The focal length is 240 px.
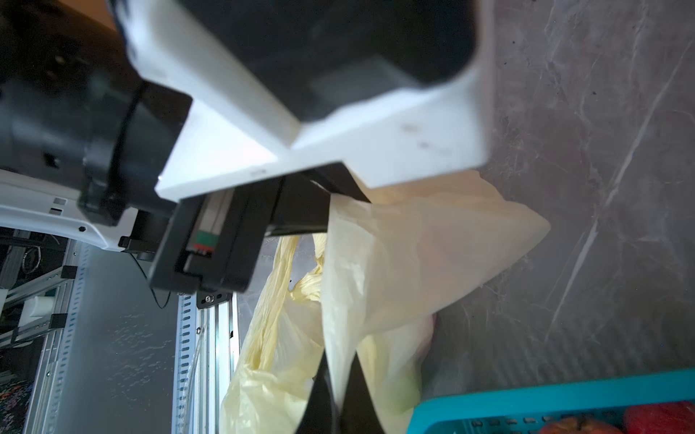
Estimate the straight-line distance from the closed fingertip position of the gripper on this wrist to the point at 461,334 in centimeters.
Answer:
23.4

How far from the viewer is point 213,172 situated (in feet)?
0.216

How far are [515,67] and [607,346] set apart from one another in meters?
0.320

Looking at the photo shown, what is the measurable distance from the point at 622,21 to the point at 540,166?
0.200m

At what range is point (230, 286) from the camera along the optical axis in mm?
87

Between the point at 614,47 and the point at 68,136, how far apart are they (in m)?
0.499

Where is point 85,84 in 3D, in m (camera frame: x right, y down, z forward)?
(-0.084, -0.040, 0.080)

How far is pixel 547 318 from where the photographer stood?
24.7cm

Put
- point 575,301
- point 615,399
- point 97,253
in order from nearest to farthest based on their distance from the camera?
point 615,399 < point 575,301 < point 97,253

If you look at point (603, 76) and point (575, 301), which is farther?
point (603, 76)

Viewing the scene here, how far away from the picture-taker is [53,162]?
0.089 metres

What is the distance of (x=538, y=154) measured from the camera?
29.1 cm

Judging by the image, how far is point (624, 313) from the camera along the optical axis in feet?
0.745

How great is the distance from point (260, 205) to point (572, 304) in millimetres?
314

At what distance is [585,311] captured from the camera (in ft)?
0.779

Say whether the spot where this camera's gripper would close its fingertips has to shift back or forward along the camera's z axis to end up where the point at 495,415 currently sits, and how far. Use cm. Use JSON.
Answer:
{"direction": "forward", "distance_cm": 6.6}

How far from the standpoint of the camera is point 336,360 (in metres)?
0.080

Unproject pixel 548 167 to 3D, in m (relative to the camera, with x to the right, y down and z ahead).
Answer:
(0.243, -0.050, 0.284)

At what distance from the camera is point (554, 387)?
15.5cm

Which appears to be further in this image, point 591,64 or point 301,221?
point 591,64

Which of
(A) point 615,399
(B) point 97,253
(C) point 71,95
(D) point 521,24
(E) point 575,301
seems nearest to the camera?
(C) point 71,95

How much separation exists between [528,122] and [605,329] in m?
0.224

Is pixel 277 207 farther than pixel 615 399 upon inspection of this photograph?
No

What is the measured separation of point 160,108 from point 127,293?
1.989 ft

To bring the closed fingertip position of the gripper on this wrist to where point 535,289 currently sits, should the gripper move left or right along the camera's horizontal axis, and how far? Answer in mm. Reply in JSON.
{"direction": "right", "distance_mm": 205}

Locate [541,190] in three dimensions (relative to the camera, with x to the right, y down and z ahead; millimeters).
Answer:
(231, -24, 280)

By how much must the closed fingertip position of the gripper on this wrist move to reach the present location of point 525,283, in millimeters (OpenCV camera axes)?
(198, 20, 167)
